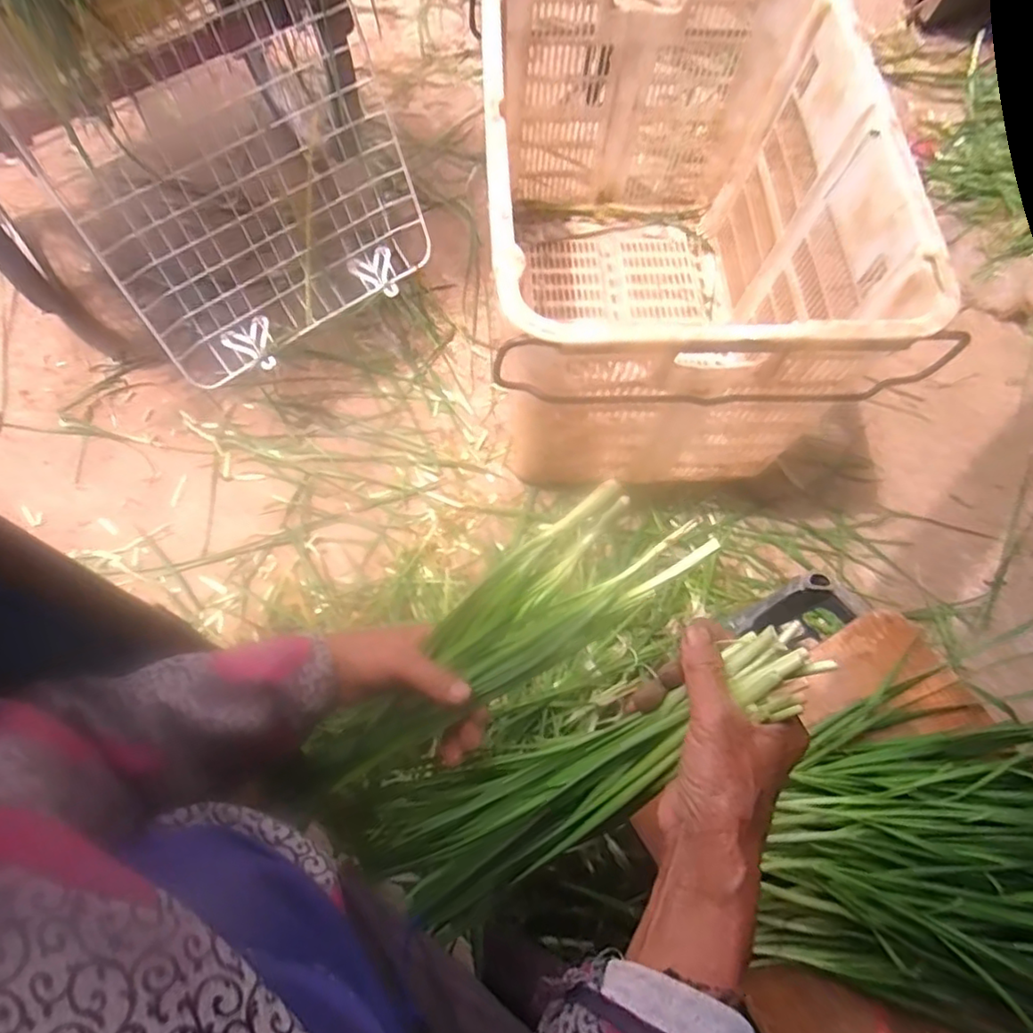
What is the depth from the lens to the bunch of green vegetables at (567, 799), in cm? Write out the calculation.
Opposite edges: (396, 885), (775, 629)
Physical size across the view ~ 29.1 cm
Size in pixels = sqrt((775 - 396)**2 + (885 - 629)**2) = 457 px
Focal length ~ 600 px
Distance from the camera = focal length * physical size / size in pixels = 600 * 29.1 / 457 = 38.2 cm
